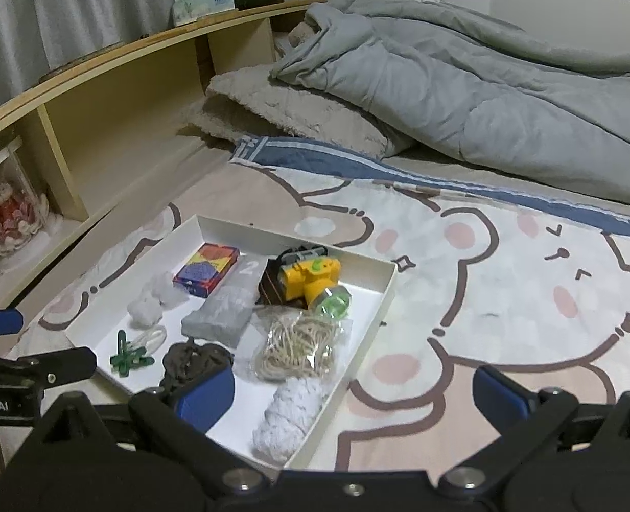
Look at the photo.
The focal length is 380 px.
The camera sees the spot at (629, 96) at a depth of 55.2 centimeters.
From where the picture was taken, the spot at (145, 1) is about 89.2 centimeters away.
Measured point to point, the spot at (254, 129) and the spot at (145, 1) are 65.6 centimeters apart.
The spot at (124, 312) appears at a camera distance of 46.4 centimeters.
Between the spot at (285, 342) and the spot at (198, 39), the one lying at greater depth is the spot at (198, 39).
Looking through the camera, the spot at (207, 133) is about 88.5 centimeters away.
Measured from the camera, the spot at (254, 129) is 79.0 centimeters away.
